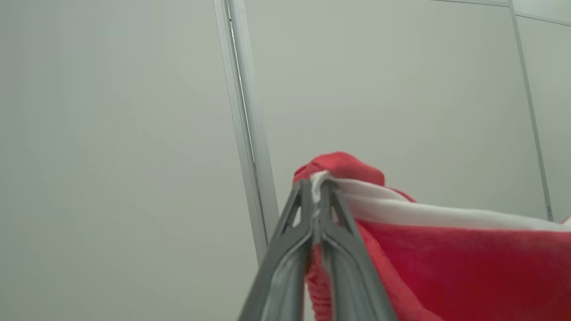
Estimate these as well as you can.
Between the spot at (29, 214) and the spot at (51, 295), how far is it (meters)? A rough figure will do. Around 0.16 m, point to point.
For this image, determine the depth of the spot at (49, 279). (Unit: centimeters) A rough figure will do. Its depth is about 57 cm.
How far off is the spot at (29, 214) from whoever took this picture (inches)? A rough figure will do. Its depth is about 22 in.
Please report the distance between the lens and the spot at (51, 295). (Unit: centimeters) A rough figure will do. The depth is 57 cm.
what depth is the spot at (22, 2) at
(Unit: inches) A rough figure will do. Its depth is about 24 in.
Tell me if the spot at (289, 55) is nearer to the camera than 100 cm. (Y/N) Y.
